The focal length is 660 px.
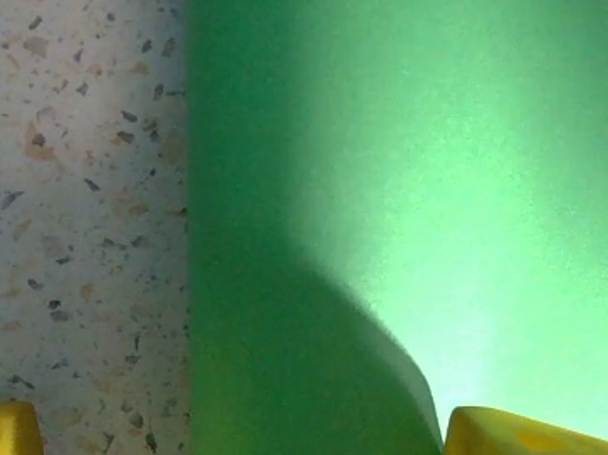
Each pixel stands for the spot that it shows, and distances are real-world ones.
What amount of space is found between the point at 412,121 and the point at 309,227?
0.022 metres

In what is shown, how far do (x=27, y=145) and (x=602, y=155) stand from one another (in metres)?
0.091

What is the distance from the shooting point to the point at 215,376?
0.296 feet

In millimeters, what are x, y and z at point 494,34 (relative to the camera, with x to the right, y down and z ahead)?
(29, -30, 103)

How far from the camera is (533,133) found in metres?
0.106

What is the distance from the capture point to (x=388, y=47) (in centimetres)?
9.7

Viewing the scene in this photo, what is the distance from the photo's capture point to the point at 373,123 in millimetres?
96

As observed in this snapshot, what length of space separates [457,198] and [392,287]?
17 mm

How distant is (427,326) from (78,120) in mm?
61

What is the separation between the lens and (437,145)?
0.327ft

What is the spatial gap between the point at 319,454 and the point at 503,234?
0.043m

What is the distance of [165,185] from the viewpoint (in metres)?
0.099

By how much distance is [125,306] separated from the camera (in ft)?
0.324

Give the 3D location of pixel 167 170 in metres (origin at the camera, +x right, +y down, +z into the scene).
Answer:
(-0.021, -0.009, 0.099)

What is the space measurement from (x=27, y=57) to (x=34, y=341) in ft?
0.140

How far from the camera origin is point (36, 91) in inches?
3.68

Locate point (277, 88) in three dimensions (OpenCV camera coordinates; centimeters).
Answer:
(-0.4, -2.0, 9.1)

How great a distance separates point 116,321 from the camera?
99 millimetres
